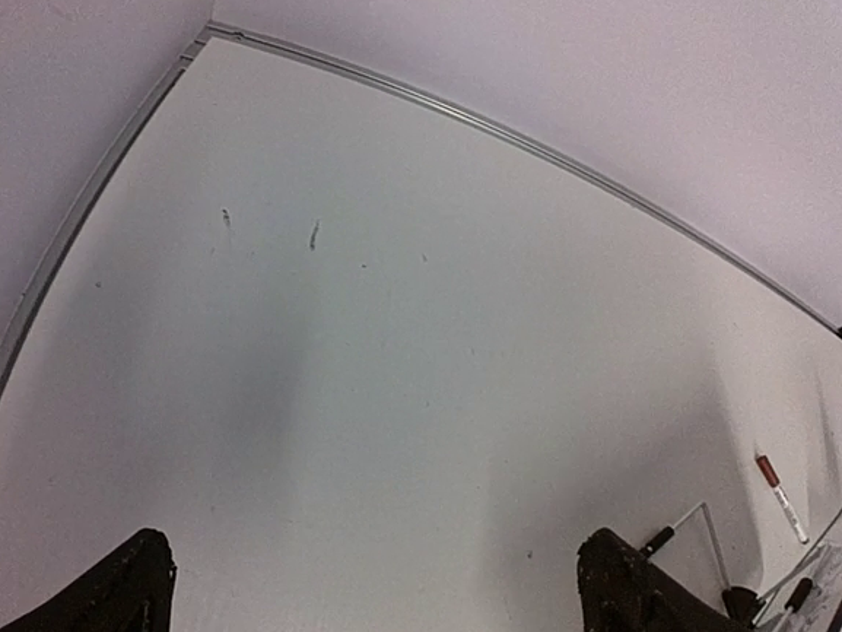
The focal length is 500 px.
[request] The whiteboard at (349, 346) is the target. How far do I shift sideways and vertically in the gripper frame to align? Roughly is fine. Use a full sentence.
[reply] In the tool frame, pointing the fingers straight at the whiteboard at (349, 346) calls for a shift of 21 mm left and 71 mm down.
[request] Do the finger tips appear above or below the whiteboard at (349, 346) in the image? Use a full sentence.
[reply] In the image, the finger tips are below the whiteboard at (349, 346).
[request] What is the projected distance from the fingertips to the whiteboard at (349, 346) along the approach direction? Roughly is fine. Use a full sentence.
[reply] Along where the gripper points, the separation between its tips and the whiteboard at (349, 346) is 213 mm.
